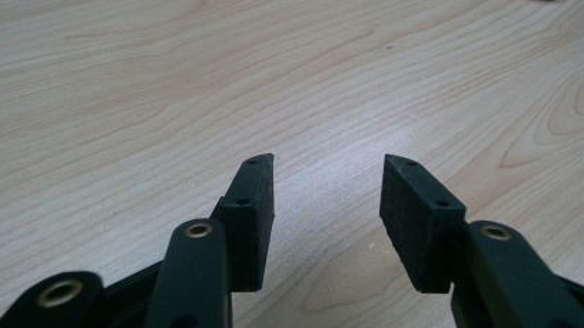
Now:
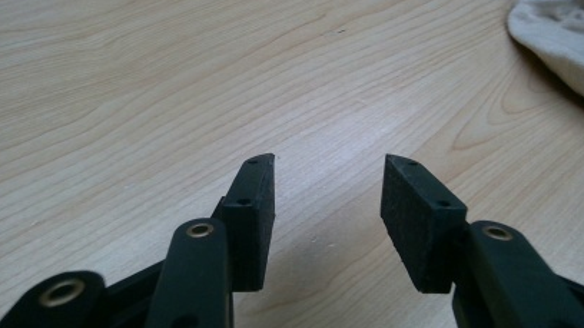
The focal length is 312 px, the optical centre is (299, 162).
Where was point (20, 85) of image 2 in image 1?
[95, 85]
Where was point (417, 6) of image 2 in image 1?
[461, 26]
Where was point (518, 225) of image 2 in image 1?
[569, 244]
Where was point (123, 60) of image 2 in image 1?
[186, 66]
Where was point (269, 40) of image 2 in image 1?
[321, 53]
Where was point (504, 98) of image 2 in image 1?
[550, 119]
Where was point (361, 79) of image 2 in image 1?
[410, 94]
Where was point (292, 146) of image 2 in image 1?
[347, 155]
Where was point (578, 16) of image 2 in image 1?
out of view
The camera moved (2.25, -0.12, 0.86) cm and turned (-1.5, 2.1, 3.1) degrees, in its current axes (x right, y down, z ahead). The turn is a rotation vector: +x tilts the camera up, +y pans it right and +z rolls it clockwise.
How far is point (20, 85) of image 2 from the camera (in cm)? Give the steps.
Match in image 1: (95, 85)
Lens distortion: small
Corrected for the turn = (95, 85) rotated by (1.5, -2.1, -3.1) degrees = (73, 86)
Disparity in x = 73 - 20 = 53 px
Pixels from centre = 73 - 299 = -226 px
Depth = (focal length * move right - pixels from centre * move ahead) / disparity = (312 * 2.25 - (-226) * 0.86) / 53 = (702 - (-194.36)) / 53 = 896.36 / 53 = 16.9 cm
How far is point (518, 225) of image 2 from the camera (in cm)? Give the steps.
Match in image 1: (569, 244)
Lens distortion: small
Corrected for the turn = (569, 244) rotated by (1.5, -2.1, -3.1) degrees = (552, 219)
Disparity in x = 552 - 518 = 34 px
Pixels from centre = 552 - 299 = 253 px
Depth = (focal length * move right - pixels from centre * move ahead) / disparity = (312 * 2.25 - 253 * 0.86) / 34 = (702 - 217.58) / 34 = 484.42 / 34 = 14.2 cm
